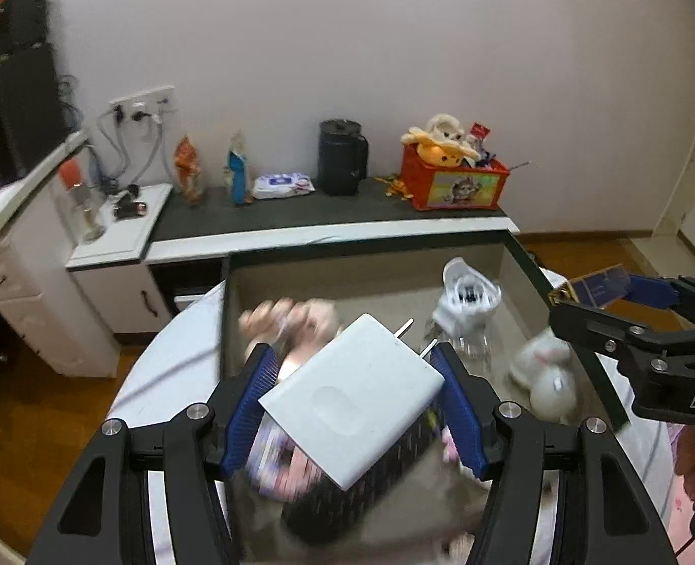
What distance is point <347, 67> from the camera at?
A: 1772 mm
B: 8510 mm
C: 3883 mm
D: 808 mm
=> D
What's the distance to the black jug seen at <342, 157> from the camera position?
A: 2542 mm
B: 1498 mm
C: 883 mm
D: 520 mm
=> C
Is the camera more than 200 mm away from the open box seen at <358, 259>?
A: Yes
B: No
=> A
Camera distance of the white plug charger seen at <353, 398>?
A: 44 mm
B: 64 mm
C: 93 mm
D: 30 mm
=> C
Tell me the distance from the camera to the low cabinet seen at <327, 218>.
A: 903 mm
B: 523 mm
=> A
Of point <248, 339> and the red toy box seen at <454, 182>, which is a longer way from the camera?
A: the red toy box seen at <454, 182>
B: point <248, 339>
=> A
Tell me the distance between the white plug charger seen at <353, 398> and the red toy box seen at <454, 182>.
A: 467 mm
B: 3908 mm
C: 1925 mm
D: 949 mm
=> D
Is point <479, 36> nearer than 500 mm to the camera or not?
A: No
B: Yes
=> A
